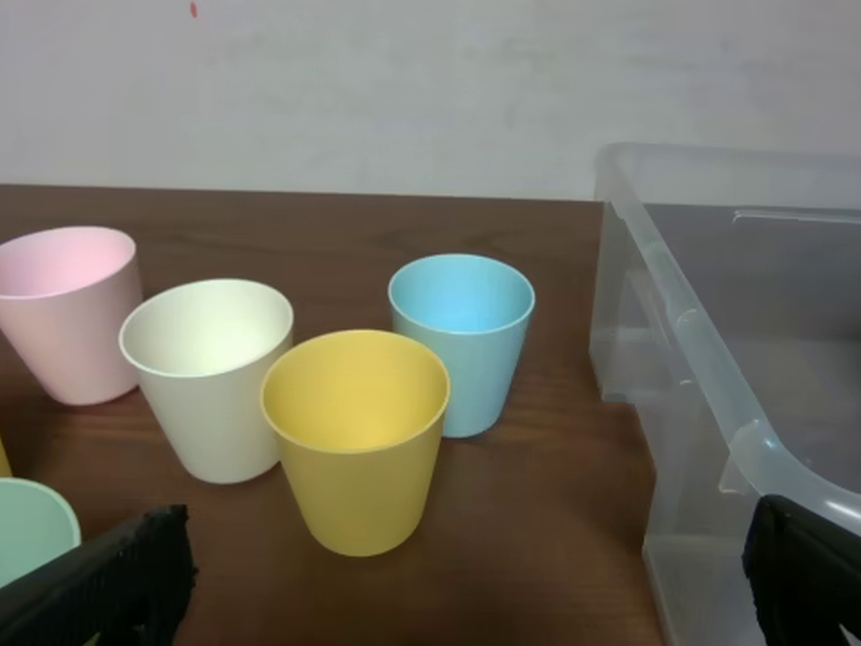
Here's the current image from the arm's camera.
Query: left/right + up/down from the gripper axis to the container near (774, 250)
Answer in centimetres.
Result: 20.5 to the right / 5.0 down
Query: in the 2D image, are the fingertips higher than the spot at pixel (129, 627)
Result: yes
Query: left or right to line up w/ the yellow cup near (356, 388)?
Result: left
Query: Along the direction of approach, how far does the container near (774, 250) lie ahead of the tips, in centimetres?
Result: 28.8
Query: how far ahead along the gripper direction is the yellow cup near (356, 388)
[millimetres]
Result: 166
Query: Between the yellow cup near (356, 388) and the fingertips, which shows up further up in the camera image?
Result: the yellow cup near (356, 388)
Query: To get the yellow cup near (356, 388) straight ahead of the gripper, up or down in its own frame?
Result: down
